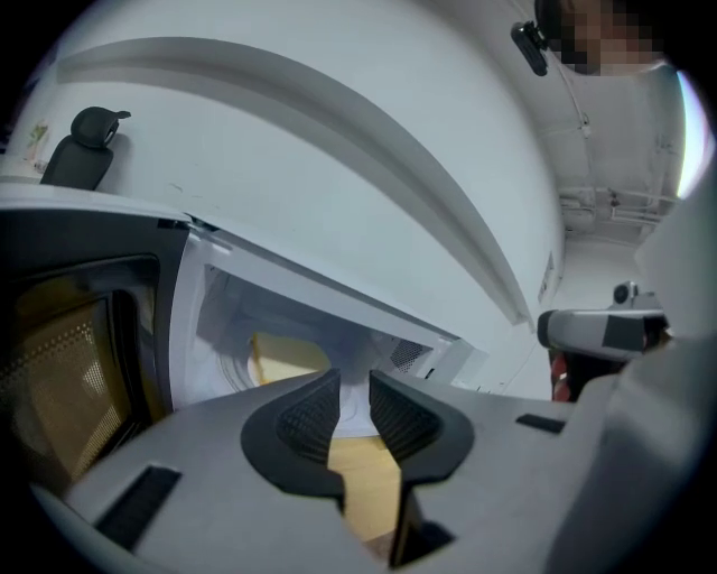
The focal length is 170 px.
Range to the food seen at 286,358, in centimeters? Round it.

roughly 26 cm

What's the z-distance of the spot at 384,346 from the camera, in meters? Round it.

roughly 0.31 m

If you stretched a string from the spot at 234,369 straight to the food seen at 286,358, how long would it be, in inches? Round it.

roughly 3 in

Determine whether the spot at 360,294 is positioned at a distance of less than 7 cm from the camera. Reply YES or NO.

NO

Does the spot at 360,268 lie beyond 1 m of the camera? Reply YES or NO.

NO

